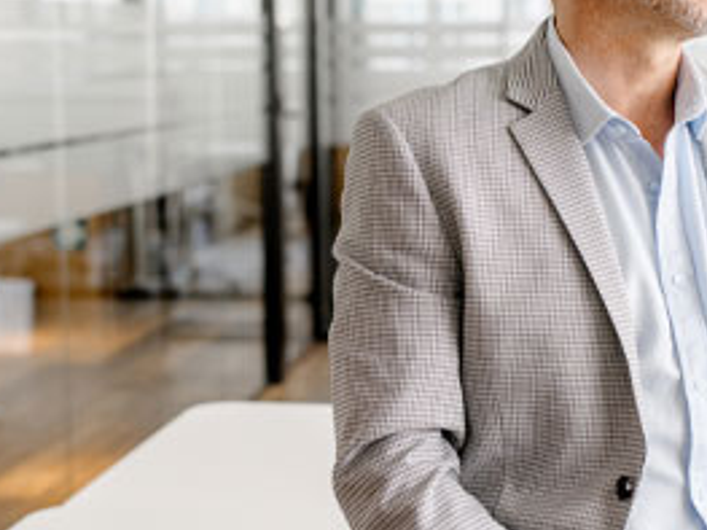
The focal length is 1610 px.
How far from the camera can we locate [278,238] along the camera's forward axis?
6.93 meters

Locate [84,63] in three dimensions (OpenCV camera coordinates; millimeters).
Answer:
(-761, -572, 4593)

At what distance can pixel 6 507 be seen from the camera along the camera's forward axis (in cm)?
415

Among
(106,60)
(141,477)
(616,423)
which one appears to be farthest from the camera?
(106,60)

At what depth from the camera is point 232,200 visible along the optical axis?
6.32 m

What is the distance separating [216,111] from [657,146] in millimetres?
4425

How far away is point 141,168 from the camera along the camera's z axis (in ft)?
16.9

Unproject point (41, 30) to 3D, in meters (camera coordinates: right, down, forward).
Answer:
(-0.81, -0.61, 4.24)

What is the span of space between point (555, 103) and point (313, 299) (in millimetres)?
5976

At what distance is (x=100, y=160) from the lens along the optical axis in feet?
15.6

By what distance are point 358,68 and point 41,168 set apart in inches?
138

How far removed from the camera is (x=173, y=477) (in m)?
2.55

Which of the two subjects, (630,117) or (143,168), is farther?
(143,168)

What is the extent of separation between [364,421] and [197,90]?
169 inches

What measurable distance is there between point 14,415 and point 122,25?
1328 mm

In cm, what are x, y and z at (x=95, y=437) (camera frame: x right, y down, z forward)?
(-76, 51, 477)

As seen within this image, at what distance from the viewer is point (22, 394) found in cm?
425

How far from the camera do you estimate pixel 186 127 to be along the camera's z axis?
18.7ft

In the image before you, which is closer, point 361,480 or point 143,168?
point 361,480

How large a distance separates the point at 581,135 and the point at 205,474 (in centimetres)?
110

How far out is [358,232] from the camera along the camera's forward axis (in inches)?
65.3

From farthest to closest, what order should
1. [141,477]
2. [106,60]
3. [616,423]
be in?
[106,60], [141,477], [616,423]
